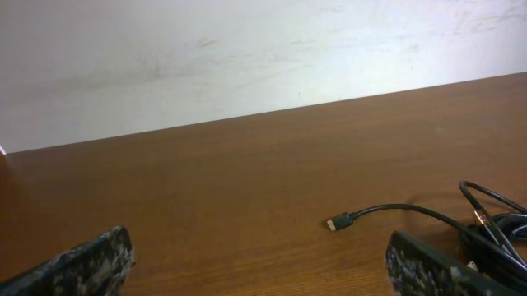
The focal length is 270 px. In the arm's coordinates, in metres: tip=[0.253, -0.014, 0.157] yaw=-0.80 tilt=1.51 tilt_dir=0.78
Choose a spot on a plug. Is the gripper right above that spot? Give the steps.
Plug: at (341, 221)
Spot straight below the gripper: below the picture
Gap right in the picture ≈ 0.068 m
Gap up in the picture ≈ 0.163 m
Picture right, in the arm's axes = (cos(yaw), sin(yaw)) = (cos(-0.80), sin(-0.80)) = (0.697, -0.717)
Picture up, in the arm's axes = (-sin(yaw), cos(yaw)) = (0.717, 0.697)
Move = gap right · picture right + gap up · picture up = 0.068 · (0.697, -0.717) + 0.163 · (0.717, 0.697) = (0.164, 0.065) m
Goal = tip + move = (0.253, -0.014) + (0.164, 0.065) = (0.417, 0.051) m
Length of the move = √(0.164² + 0.065²) = 0.176 m
Lined up (within 0.02 m)? 0.176 ≥ 0.02, so no
